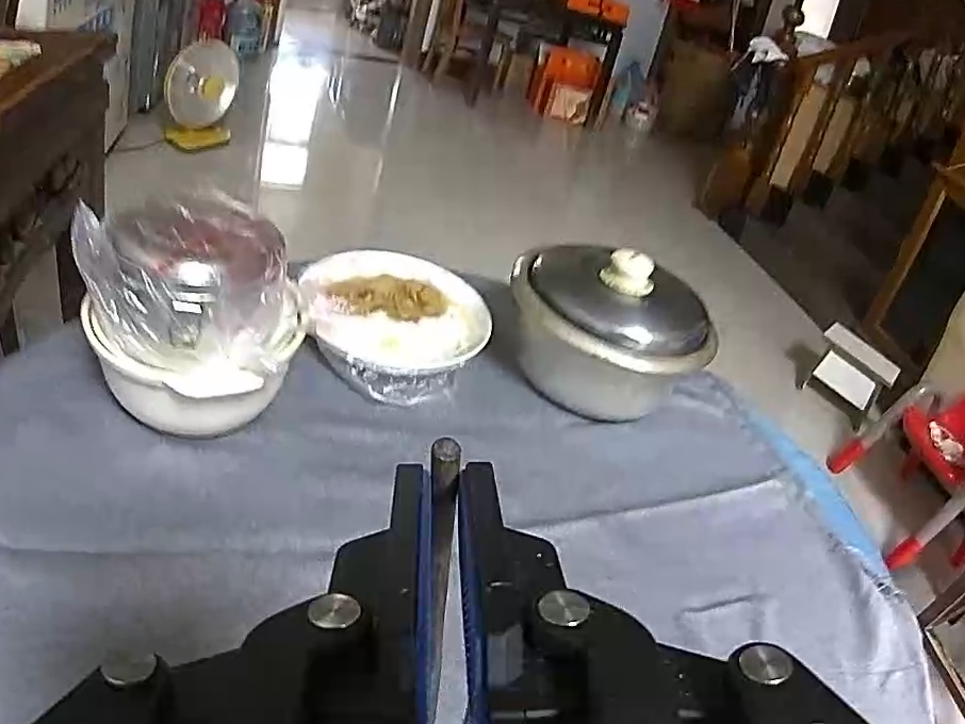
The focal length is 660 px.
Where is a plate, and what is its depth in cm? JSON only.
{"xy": [394, 316], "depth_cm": 67.2}
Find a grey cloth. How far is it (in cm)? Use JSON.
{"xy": [179, 542], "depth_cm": 41.4}
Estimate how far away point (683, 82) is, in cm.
458.4
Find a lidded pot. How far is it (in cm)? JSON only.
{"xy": [609, 330], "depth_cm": 58.1}
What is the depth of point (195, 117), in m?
2.449
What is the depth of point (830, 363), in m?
1.894
